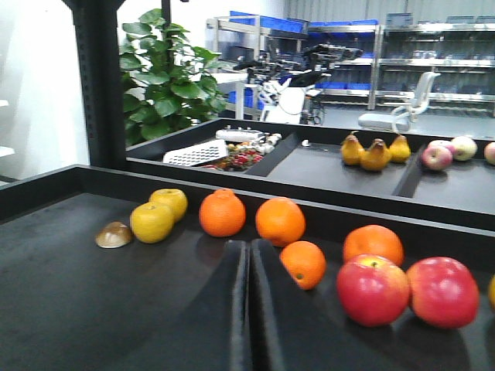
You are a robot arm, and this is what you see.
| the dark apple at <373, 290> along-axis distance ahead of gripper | 30.3 centimeters. |
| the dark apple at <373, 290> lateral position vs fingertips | Right 16.1 centimeters. |
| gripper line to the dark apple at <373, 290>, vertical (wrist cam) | Down 24.7 centimeters. |
